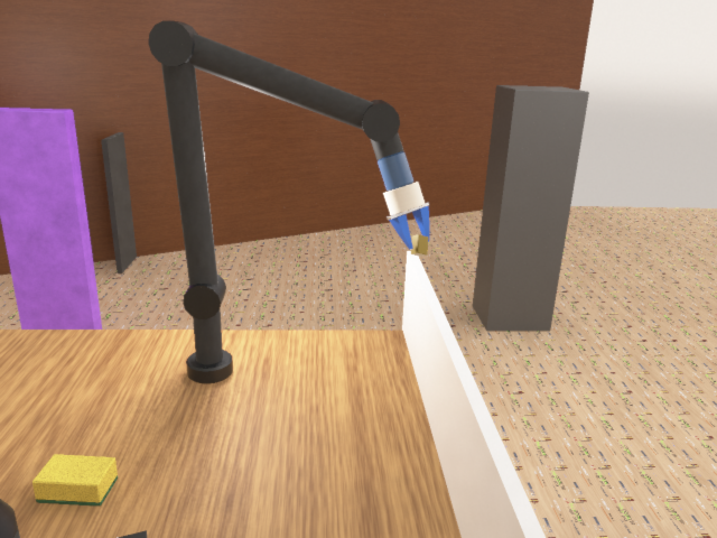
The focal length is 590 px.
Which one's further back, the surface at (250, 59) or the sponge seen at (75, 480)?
the surface at (250, 59)
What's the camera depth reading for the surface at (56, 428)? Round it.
104 cm
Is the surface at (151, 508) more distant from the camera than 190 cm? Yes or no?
no
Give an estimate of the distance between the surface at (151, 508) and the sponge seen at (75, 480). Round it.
12 cm
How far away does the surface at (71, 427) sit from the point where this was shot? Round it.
104 cm
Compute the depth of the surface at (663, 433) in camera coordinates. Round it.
220 cm
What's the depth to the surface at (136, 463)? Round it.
96 cm
